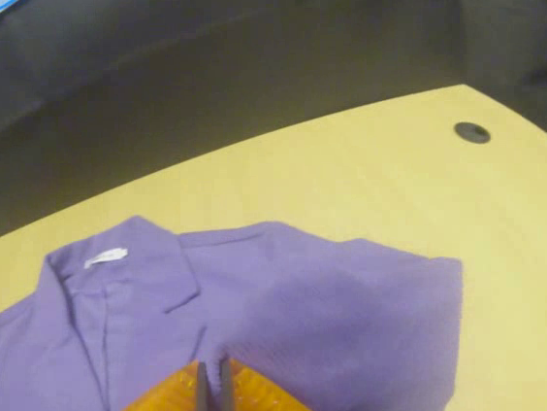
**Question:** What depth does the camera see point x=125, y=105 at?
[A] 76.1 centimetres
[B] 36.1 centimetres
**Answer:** [B]

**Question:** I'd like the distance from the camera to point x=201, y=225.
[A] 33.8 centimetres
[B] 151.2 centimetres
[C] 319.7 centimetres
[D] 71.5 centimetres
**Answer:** [A]

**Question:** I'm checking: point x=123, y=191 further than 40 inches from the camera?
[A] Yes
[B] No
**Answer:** [B]

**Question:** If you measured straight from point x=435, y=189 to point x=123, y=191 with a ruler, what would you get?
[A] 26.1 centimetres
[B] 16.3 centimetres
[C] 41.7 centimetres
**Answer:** [C]

